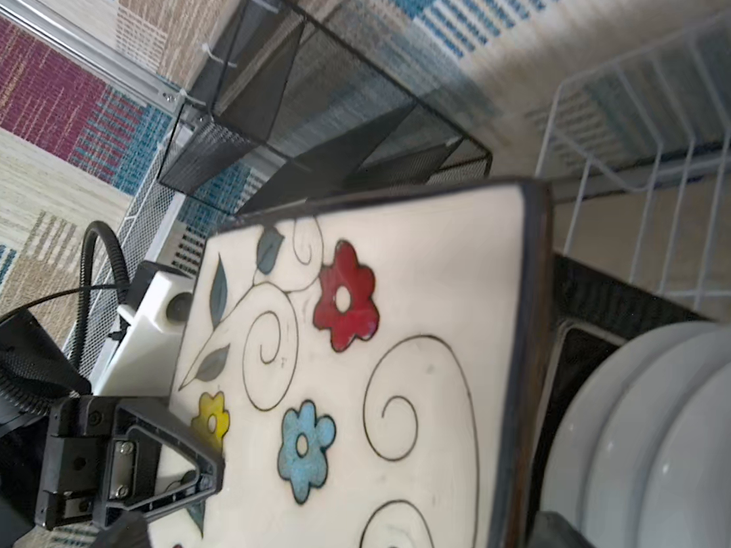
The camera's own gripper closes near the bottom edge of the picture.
[request] How much do the fingers need to go left or right to get in line with the square flowered plate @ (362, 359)?
[reply] right: 7 mm
[request] Approach-axis distance from fingertips to the square flowered plate, please.
1. 305 mm
2. 150 mm
3. 74 mm
[reply] 3
